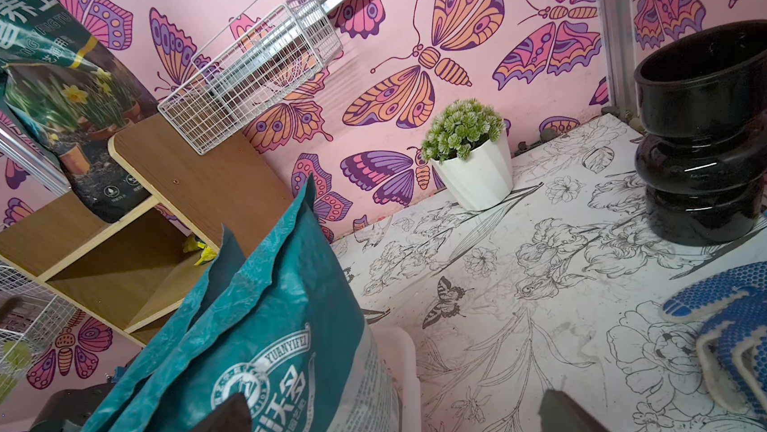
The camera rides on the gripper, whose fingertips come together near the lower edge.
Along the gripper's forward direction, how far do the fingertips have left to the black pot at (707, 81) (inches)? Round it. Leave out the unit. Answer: 8
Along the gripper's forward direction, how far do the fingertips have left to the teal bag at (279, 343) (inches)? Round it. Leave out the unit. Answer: 2
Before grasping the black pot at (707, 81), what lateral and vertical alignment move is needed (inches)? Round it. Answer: right: 10; up: 3
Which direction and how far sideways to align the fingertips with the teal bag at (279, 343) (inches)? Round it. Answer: left: 2
